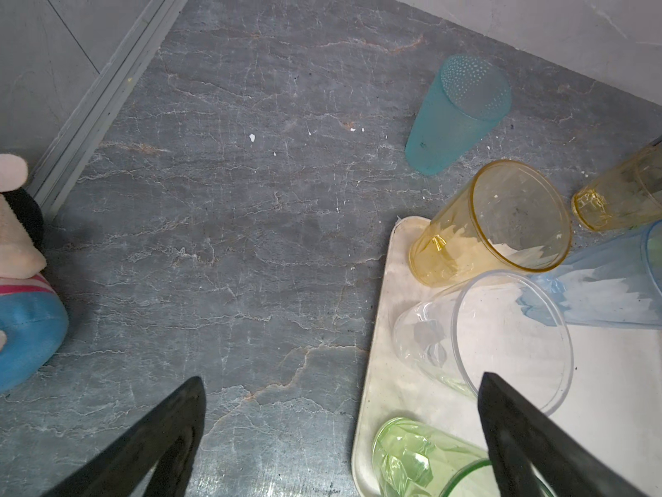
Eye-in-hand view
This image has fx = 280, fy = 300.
What is the separation between the fingertips and the tray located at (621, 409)? Give it in meters.

0.417 metres away.

left or right of the gripper, the teal tumbler located at (466, 102)?

Right, as far as I can tell.

The teal tumbler located at (466, 102) - up or down from the gripper's centerline in the wrist image?

Shift up, then it points at the teal tumbler located at (466, 102).

